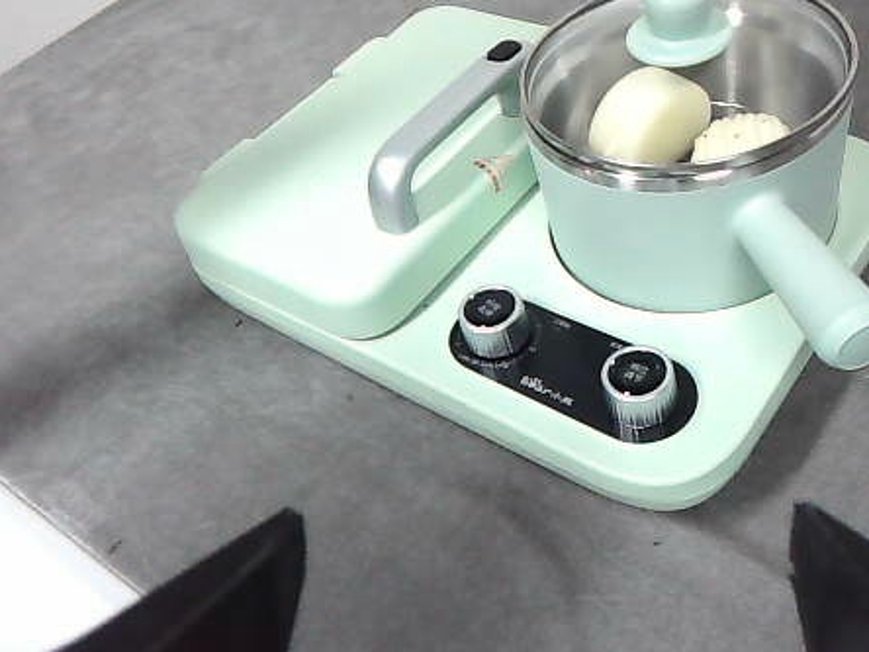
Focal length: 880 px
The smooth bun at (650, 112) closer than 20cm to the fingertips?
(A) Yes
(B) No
B
